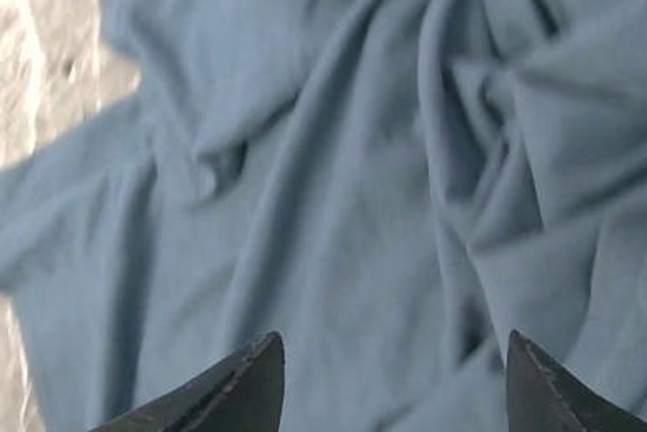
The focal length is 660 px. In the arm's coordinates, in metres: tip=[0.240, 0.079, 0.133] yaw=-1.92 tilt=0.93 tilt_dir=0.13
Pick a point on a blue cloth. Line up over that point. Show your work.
Blue cloth: pixel (537, 199)
Going straight down, the gripper lands at: (529, 311)
Gap right in the picture ≈ 0.002 m
Gap up in the picture ≈ 0.037 m
Picture right, in the arm's axes = (cos(yaw), sin(yaw)) = (cos(-1.92), sin(-1.92)) = (-0.342, -0.940)
Picture up, in the arm's axes = (-sin(yaw), cos(yaw)) = (0.940, -0.342)
Move = gap right × picture right + gap up × picture up = 0.002 × (-0.342, -0.940) + 0.037 × (0.940, -0.342) = (0.034, -0.015) m
New position = tip + move = (0.240, 0.079) + (0.034, -0.015) = (0.274, 0.064) m
Length of the move = √(0.034² + (-0.015)²) = 0.037 m
Lined up to begin with (within 0.02 m)? 0.037 ≥ 0.02, so no
